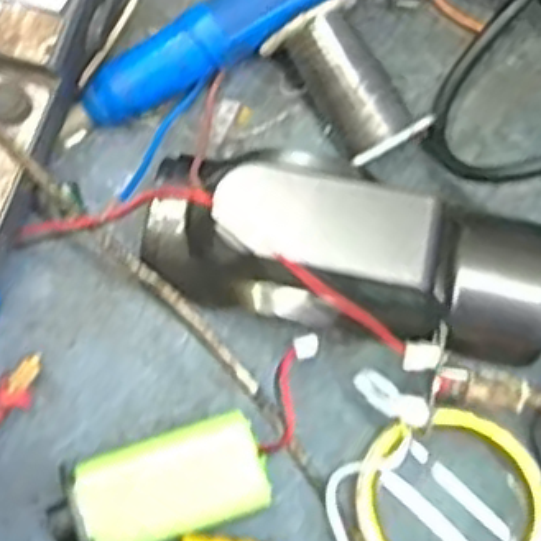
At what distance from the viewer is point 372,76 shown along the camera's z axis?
0.387 meters

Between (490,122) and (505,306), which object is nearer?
(505,306)

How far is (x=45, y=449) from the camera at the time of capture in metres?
0.379

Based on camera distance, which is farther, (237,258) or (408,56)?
(408,56)

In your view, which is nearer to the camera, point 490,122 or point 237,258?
point 237,258

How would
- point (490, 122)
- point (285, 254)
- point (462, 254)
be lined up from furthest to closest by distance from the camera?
point (490, 122) > point (462, 254) > point (285, 254)

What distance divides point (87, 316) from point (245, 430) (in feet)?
0.257

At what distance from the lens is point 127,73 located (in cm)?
38.7

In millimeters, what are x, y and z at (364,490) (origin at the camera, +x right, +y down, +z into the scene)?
(34, 81, 374)

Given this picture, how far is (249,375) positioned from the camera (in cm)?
38.5

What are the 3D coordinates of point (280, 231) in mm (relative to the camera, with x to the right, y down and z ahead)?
(3, -14, 342)

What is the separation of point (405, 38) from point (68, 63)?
14.7 centimetres

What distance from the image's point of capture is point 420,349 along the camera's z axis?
35.5cm

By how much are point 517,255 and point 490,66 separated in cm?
9.3

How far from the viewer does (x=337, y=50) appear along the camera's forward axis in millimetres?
384

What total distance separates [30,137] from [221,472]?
143 millimetres

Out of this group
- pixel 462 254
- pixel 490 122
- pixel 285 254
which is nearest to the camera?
pixel 285 254

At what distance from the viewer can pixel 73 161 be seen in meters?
0.399

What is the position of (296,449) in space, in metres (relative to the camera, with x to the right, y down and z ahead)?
(0.010, 0.069, 0.385)

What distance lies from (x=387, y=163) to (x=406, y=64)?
4.6 centimetres

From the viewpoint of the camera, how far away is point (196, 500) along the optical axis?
0.366 m

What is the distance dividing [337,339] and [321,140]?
3.26 inches

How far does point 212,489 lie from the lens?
366mm
